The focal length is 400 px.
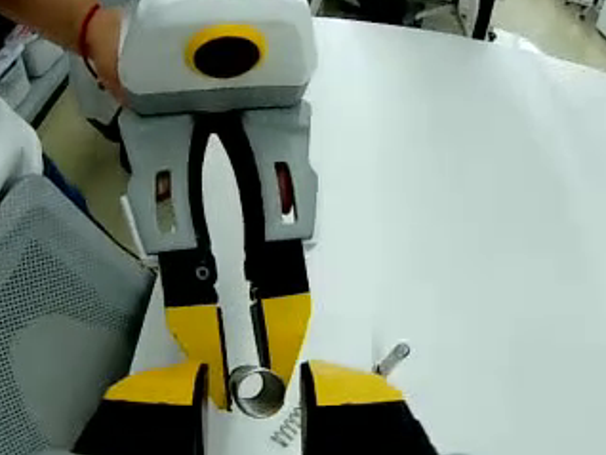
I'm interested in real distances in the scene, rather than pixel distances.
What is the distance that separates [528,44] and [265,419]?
9.696ft

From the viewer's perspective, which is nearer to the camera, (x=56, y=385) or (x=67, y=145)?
(x=56, y=385)

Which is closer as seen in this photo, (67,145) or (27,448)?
(27,448)

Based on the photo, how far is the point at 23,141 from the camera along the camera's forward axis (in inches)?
10.05

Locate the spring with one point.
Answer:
(254, 393)

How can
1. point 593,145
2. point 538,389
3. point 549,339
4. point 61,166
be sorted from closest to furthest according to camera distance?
point 538,389
point 549,339
point 593,145
point 61,166

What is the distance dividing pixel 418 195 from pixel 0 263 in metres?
0.411

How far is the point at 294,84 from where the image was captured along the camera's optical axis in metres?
0.153

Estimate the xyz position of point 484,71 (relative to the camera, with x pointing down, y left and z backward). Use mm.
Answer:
(-260, -326, -615)

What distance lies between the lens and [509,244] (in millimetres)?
407

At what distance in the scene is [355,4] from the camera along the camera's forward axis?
216.0cm

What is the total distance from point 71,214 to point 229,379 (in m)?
0.212

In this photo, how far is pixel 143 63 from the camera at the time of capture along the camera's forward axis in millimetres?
123

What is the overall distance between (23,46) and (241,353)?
1.660 meters

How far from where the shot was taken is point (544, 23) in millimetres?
2621

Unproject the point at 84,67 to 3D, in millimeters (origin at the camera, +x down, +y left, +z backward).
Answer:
(-390, 538, -834)

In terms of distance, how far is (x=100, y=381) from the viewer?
0.313m

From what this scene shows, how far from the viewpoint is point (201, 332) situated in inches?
5.88
